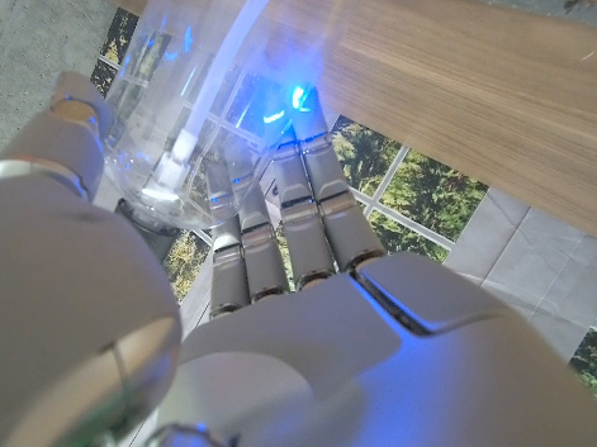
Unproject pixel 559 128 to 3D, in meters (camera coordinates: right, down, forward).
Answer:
(0.201, -0.068, 0.257)

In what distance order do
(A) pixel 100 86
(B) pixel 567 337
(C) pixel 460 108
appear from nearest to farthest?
(C) pixel 460 108 → (B) pixel 567 337 → (A) pixel 100 86

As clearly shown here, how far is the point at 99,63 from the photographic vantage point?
0.718m

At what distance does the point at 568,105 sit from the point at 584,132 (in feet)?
0.095

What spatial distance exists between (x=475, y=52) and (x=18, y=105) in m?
0.946

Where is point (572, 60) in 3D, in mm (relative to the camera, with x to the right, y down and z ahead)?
(163, -91, 202)

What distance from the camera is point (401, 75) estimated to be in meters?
0.306

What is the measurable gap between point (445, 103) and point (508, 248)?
0.675ft

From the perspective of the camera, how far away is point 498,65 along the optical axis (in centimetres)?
23.2

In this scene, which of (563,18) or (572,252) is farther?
(572,252)

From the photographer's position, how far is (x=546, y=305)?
0.382 meters

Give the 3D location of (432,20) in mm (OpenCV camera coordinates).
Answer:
(95, -136, 227)

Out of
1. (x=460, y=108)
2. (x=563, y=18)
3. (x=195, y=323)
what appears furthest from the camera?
(x=195, y=323)

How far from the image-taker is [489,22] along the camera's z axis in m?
0.206

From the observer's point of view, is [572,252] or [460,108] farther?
[572,252]

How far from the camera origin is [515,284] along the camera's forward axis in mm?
392

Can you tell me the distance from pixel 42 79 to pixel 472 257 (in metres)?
0.999

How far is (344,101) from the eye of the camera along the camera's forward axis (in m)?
0.436

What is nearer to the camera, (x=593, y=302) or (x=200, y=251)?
(x=593, y=302)

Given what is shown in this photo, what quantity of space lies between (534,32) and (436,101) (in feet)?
0.380

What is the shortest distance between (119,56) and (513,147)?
84.6cm

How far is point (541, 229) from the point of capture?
0.396 meters

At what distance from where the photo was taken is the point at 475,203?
417mm
